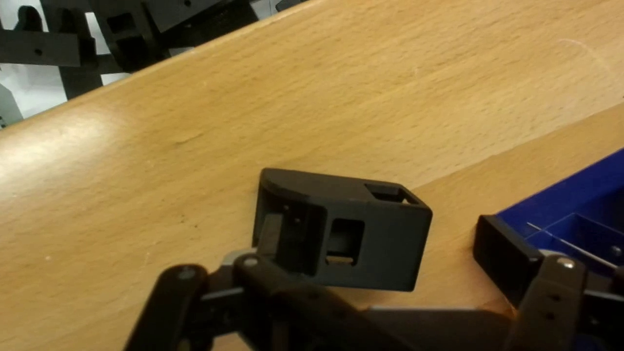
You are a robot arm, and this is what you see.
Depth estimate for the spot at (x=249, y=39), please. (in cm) 17.9 cm.
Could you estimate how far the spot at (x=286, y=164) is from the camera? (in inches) 7.8 in.
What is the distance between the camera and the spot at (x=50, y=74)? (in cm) 38.3 cm.
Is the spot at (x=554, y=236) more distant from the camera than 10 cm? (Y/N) Y.
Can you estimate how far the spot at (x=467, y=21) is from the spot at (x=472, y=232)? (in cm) 12.3 cm.
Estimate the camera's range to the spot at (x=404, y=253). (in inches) 6.8 in.
